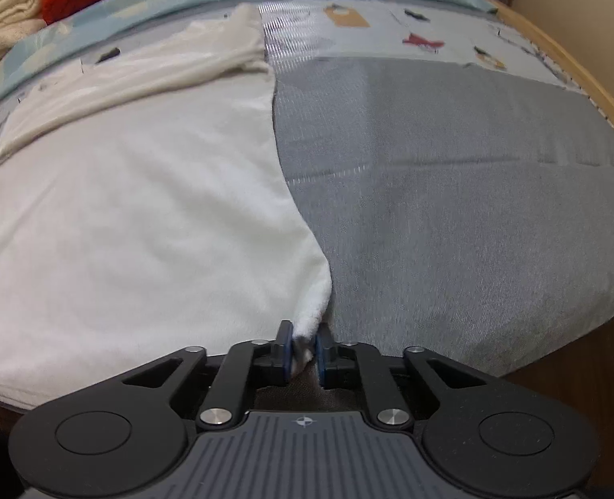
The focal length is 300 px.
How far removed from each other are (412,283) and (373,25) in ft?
1.489

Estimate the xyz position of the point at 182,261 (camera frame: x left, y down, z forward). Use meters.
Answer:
(0.084, 0.008, 0.191)

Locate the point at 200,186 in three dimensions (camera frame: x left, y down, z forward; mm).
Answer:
(83, -49, 222)

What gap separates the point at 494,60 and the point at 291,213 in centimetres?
48.8

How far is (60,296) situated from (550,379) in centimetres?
37.6

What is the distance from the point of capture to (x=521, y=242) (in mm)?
201

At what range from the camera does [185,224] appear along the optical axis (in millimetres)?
206

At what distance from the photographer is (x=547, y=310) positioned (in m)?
0.173

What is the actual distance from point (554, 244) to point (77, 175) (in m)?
0.461

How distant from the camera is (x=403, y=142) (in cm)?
24.8

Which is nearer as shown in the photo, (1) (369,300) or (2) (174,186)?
(1) (369,300)

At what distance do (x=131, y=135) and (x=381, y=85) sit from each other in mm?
274

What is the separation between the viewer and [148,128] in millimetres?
259

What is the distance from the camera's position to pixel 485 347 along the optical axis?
0.163m

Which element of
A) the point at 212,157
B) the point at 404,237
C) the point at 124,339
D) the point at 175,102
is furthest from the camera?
the point at 175,102

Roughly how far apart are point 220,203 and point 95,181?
142 millimetres

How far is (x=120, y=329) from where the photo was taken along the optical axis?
16.7 centimetres

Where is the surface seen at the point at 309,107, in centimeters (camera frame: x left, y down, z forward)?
(-0.3, -13.9, 27.1)

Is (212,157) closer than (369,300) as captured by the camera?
No

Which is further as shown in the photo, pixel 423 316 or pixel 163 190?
pixel 163 190

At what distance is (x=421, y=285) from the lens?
0.184m

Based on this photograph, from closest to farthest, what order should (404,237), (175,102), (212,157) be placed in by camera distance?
(404,237) → (212,157) → (175,102)

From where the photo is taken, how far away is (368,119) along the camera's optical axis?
0.263 metres
